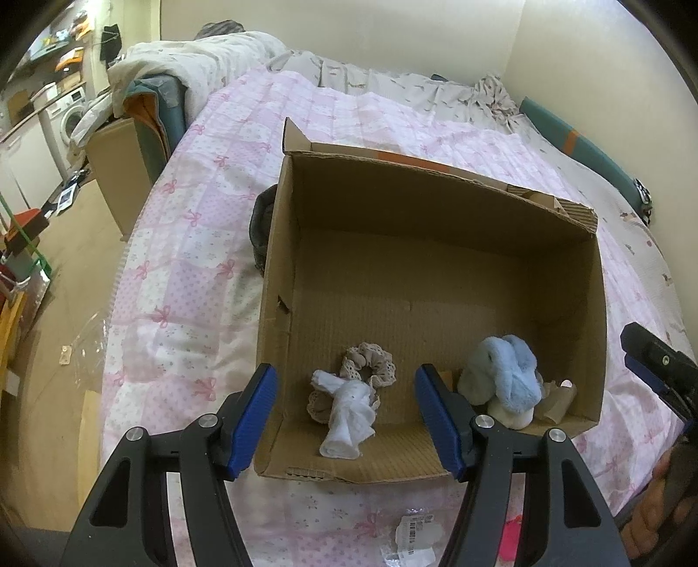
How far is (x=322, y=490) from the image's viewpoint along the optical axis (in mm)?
164

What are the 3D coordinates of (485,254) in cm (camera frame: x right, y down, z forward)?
(15.1, -4.5, 26.0)

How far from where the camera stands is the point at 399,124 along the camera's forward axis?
1.762ft

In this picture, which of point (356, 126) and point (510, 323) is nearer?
point (510, 323)

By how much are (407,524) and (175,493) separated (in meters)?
0.189

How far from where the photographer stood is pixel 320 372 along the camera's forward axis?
0.200 metres

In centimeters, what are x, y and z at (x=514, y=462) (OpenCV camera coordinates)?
(5.2, 5.1, 5.9)

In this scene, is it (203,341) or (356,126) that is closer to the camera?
(203,341)

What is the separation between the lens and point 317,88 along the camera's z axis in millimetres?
632

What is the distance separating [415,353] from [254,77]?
2.452 ft

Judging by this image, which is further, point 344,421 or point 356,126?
point 356,126

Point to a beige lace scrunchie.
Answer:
(371,364)

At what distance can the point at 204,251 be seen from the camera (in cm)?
27.4

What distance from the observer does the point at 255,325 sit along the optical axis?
0.243 meters

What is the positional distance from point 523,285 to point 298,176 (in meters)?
0.263

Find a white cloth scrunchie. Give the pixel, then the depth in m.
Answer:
(347,417), 0.161 m

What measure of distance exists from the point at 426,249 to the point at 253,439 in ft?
0.741

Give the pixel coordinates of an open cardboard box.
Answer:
(279, 271)

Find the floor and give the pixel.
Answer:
(74, 279)

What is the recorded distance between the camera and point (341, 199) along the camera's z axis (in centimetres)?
19.0

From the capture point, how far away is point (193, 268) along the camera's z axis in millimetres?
258

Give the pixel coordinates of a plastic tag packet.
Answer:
[415,532]
